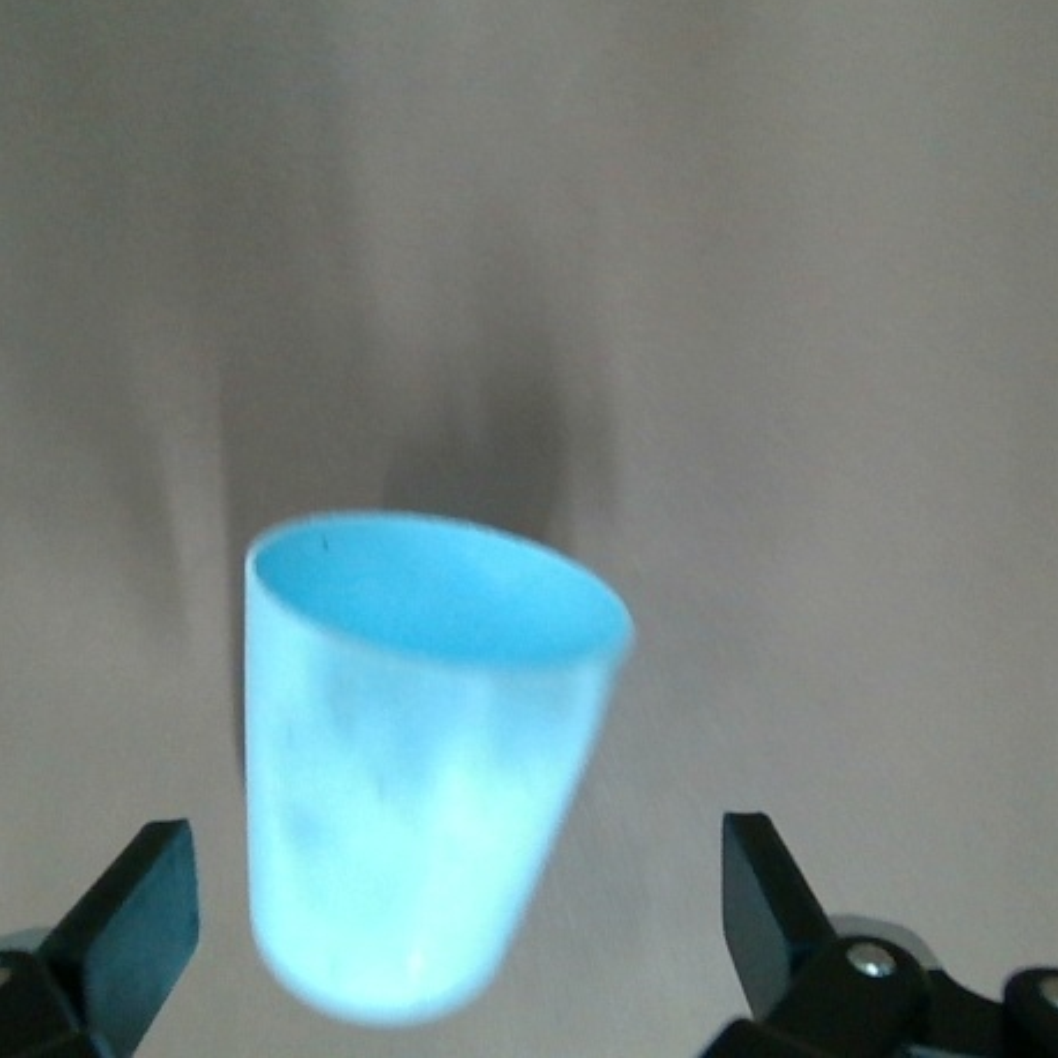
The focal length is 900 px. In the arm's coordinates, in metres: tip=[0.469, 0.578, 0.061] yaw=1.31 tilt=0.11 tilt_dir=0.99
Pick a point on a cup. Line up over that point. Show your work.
Cup: at (483, 710)
Going straight down, the gripper lands at: (458, 822)
Gap right in the picture ~ 0.005 m
Gap up in the picture ~ 0.023 m
Picture right, in the arm's axes = (cos(yaw), sin(yaw)) = (cos(1.31), sin(1.31)) = (0.258, 0.966)
Picture up, in the arm's axes = (-sin(yaw), cos(yaw)) = (-0.966, 0.258)
Move = gap right * picture right + gap up * picture up = 0.005 * (0.258, 0.966) + 0.023 * (-0.966, 0.258) = (-0.021, 0.011) m
Target = tip + move = (0.469, 0.578) + (-0.021, 0.011) = (0.448, 0.589) m
Distance to move = sqrt((-0.021)**2 + 0.011**2) = 0.024 m
Lined up before moving (within 0.02 m)? 0.024 >= 0.02, so no
